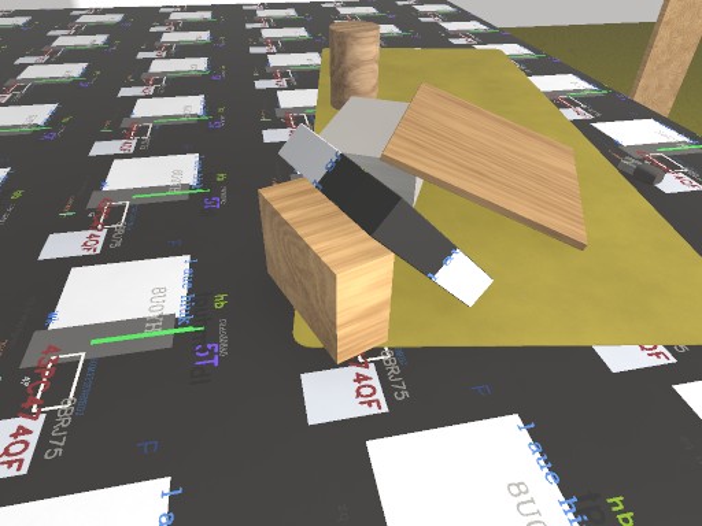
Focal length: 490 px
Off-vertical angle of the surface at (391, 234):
0 degrees
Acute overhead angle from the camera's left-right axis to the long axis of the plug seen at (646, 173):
60 degrees
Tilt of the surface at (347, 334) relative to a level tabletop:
90 degrees
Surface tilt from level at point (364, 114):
0 degrees
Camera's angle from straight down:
52 degrees
